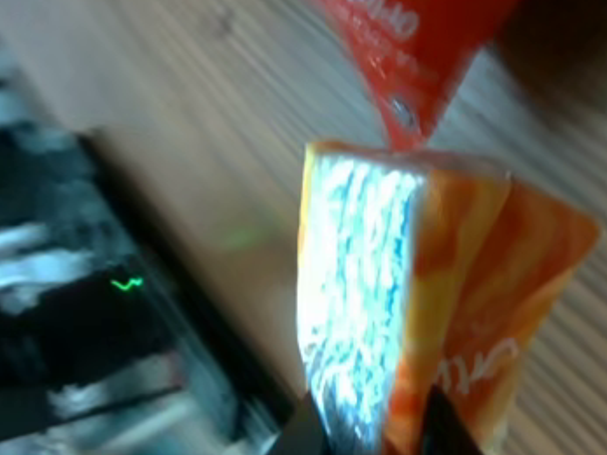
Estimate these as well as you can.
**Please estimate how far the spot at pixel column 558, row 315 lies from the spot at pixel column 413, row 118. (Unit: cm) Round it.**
8 cm

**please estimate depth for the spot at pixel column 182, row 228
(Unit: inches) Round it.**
14 in

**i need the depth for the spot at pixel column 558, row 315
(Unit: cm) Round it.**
15 cm

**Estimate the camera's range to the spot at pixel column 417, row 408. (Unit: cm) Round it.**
7 cm

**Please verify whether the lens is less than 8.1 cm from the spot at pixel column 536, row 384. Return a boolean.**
false

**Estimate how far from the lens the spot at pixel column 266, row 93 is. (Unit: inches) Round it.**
9 in

